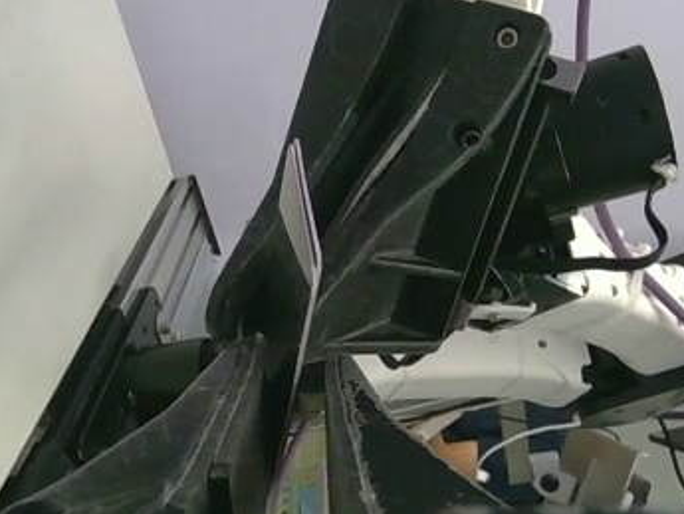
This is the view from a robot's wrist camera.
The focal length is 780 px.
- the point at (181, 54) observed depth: 74.1 cm
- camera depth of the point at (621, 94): 27.8 cm
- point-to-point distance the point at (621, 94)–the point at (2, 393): 32.9 cm
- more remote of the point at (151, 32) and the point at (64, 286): the point at (151, 32)
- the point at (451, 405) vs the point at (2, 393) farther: the point at (451, 405)
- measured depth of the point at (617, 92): 27.8 cm
